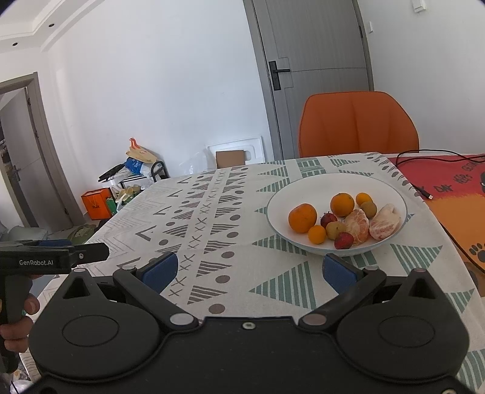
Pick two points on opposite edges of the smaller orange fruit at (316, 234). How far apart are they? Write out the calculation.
Real span ~ 2.4 cm
Opposite edges: (307, 234), (326, 234)
Span in the image = 326 - 307 = 19 px
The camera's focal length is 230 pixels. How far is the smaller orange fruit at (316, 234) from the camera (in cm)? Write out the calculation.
Distance from the camera = focal length * real span / span in the image = 230 * 2.4 / 19 = 29.1 cm
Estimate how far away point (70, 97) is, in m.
1.733
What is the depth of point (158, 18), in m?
1.341
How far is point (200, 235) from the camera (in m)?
0.372
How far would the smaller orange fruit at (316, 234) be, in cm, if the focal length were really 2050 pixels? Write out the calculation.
Distance from the camera = focal length * real span / span in the image = 2050 * 2.4 / 19 = 258.9 cm
